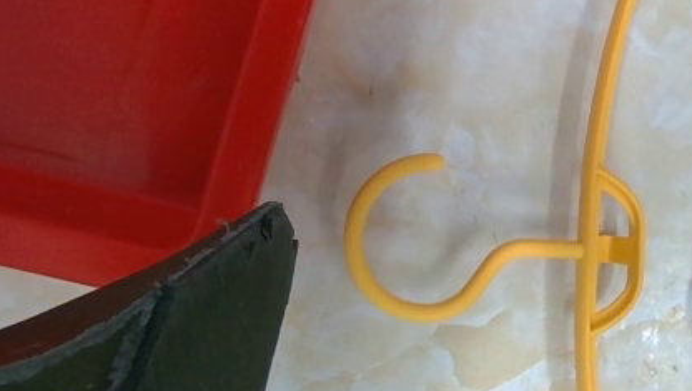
Operator: What is the true 3D distance from the spot at (50, 138) to the spot at (548, 72), in mm? Number only.
Robot: 186
Operator: what depth is the spot at (197, 243) at
Measure in mm. Number only.
Robot: 128
Operator: What's the camera depth reading for the spot at (143, 200), in mm? Number only.
Robot: 281
Operator: depth from camera for the spot at (682, 366)
Measure in mm. Number only.
Robot: 275
Operator: the depth at the spot at (40, 2), in mm? Number only.
Robot: 284
